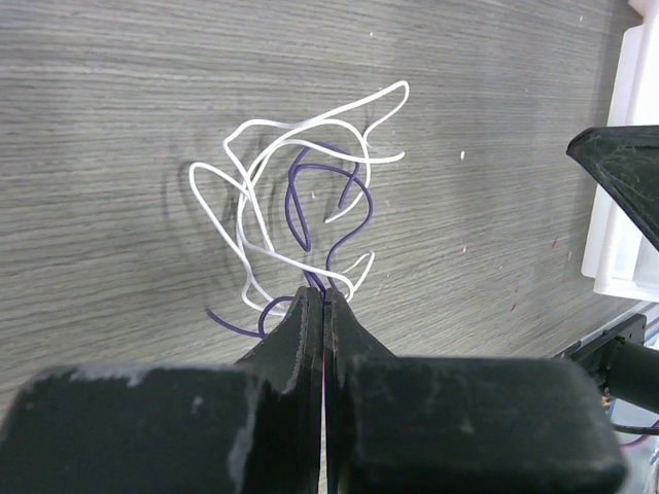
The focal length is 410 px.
The distance between the camera and pixel (623, 285) comes out to 339 millimetres.
distance from pixel (319, 218) to pixel (196, 134) is roughly 69 millimetres
From pixel (203, 175) to pixel (623, 285) it is 354 millimetres.
Pixel (625, 197) has a depth from the camera of 175 millimetres.
For pixel (196, 134) versus pixel (319, 218), the deeper object is pixel (319, 218).
The estimated distance from pixel (237, 50) to pixel (625, 197) is 177 millimetres.
Seen from the camera, pixel (237, 50) lies at a depth of 161 millimetres.
The distance from the camera to pixel (203, 175) is 161 millimetres.
